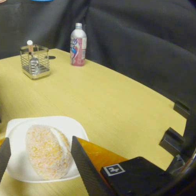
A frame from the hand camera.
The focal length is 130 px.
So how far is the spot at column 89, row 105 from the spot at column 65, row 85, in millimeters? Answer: Looks like 116 mm.
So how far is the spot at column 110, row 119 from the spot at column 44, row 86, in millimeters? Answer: Looks like 208 mm.
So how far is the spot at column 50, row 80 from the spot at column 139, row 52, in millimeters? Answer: Looks like 658 mm.
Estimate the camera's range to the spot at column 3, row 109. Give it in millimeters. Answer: That's 219 mm.
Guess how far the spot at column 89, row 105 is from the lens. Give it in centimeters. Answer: Estimated at 30.0 cm.
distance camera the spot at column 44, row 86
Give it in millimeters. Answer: 332 mm from the camera.
